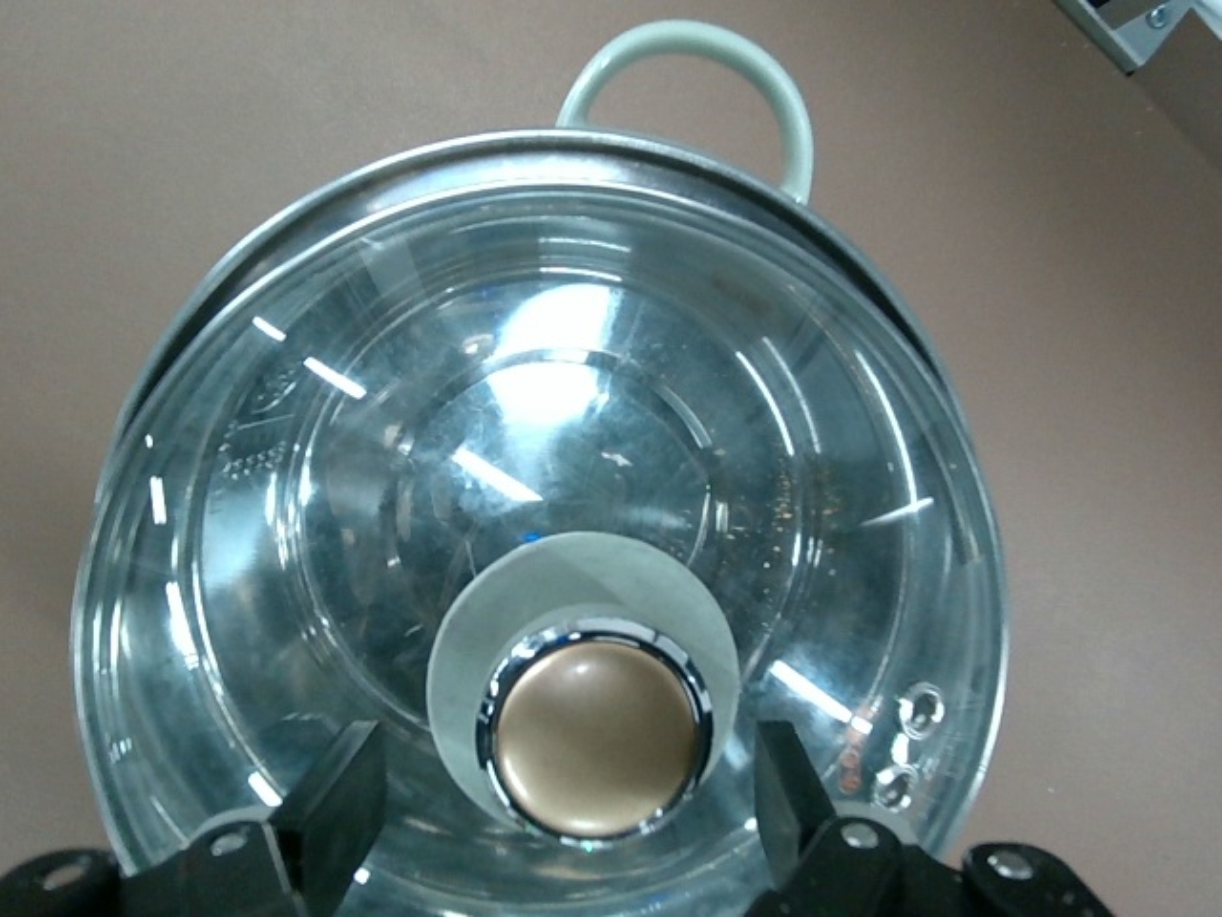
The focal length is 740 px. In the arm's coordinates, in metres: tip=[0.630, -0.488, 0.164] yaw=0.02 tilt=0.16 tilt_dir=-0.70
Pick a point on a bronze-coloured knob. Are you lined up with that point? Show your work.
Bronze-coloured knob: pixel (594, 736)
Where the gripper would land: (570, 746)
Gap right in the picture ≈ 0.003 m
Gap up in the picture ≈ 0.019 m
Picture right, in the arm's axes = (cos(yaw), sin(yaw)) = (cos(0.02), sin(0.02)) = (1.000, 0.020)
Picture up, in the arm's axes = (-sin(yaw), cos(yaw)) = (-0.020, 1.000)
Move = gap right × picture right + gap up × picture up = 0.003 × (1.000, 0.020) + 0.019 × (-0.020, 1.000) = (0.003, 0.019) m
Target = tip + move = (0.630, -0.488) + (0.003, 0.019) = (0.633, -0.469) m
Distance to move = √(0.003² + 0.019²) = 0.019 m
Lined up (within 0.02 m)? 0.019 < 0.02, so yes
